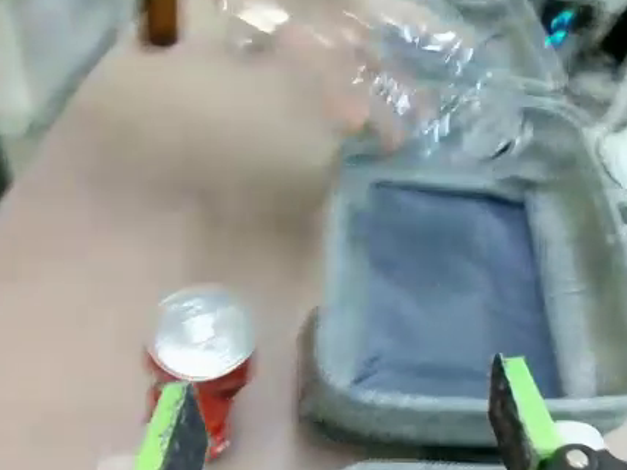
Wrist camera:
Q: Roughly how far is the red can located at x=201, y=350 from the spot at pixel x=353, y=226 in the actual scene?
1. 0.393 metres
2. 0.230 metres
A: 2
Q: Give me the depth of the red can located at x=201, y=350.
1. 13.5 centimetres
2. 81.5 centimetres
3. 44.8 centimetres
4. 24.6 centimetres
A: 4
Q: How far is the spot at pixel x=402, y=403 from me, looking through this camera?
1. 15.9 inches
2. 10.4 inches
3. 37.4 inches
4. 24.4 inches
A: 2
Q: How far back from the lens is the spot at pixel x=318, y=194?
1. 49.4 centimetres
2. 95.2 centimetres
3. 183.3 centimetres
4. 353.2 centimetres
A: 1
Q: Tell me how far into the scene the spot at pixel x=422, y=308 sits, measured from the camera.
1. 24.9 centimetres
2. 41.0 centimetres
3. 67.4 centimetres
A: 2
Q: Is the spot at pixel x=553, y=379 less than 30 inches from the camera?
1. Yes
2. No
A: 1
